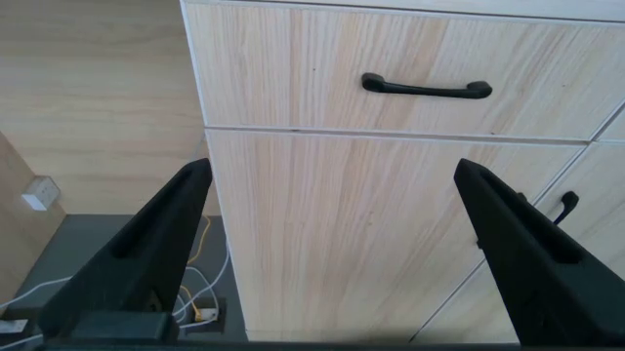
### distance from camera to the spot at pixel [160, 235]?
91 millimeters

### Estimate the distance that separates the spot at pixel [358, 26] and the spot at pixel [89, 178].
1133 millimeters

### is the camera less than 1500 millimeters away from the spot at pixel [89, 178]
Return a boolean.
true

### Out of the spot at pixel [434, 85] and the spot at pixel [398, 309], which one is the farther away?
the spot at pixel [398, 309]

### Given the spot at pixel [358, 26] and the spot at pixel [53, 239], return the one farther from the camera.
the spot at pixel [53, 239]

### Kindly provide the distance between the spot at pixel [160, 235] and the spot at pixel [598, 238].
634 millimeters

### Give me the depth of the spot at pixel [598, 238].
511 millimeters

